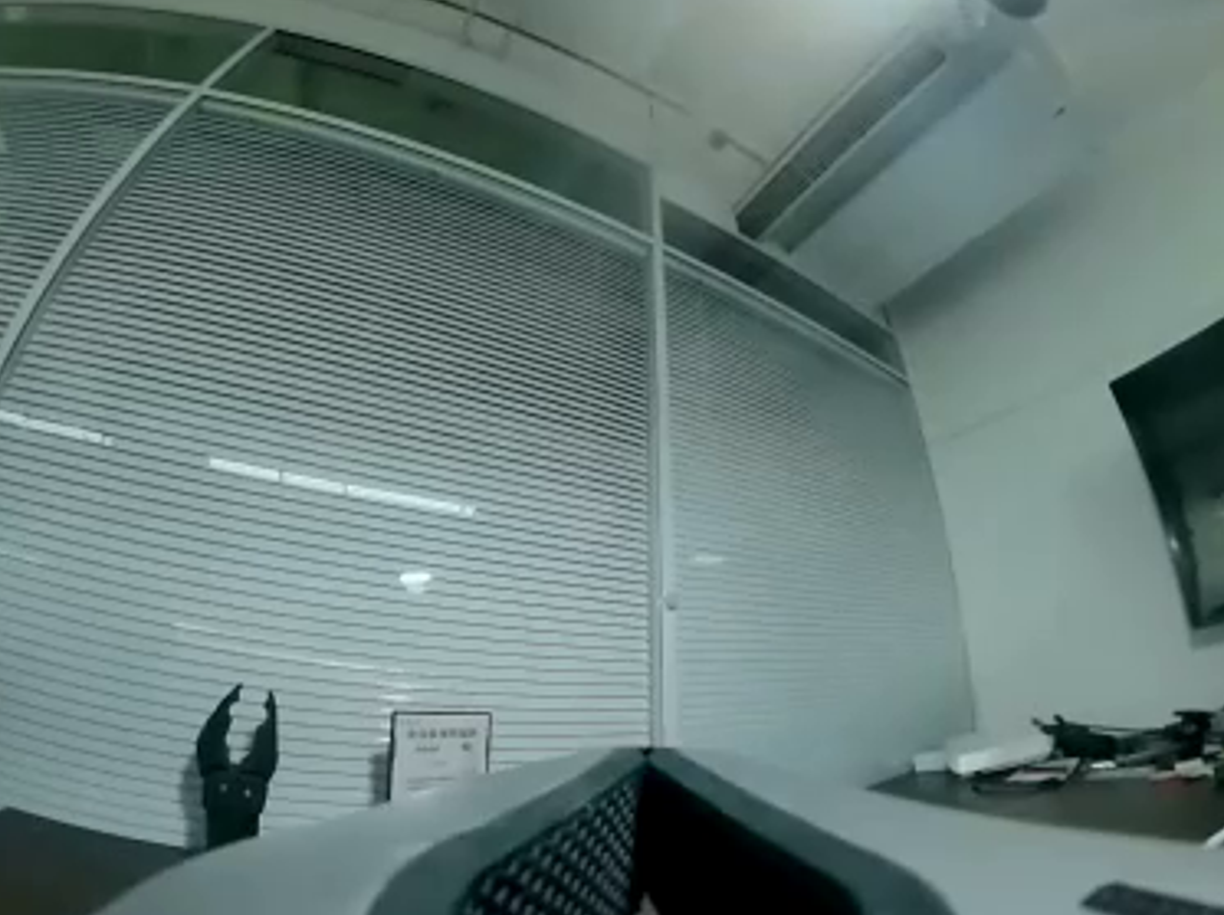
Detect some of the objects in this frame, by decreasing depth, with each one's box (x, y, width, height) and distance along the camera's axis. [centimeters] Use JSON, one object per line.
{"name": "white air conditioner", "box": [738, 16, 342, 289], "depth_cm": 119.0}
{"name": "white window blind", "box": [666, 262, 305, 519], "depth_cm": 117.2}
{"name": "white framed sign", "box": [387, 712, 105, 88], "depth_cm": 58.5}

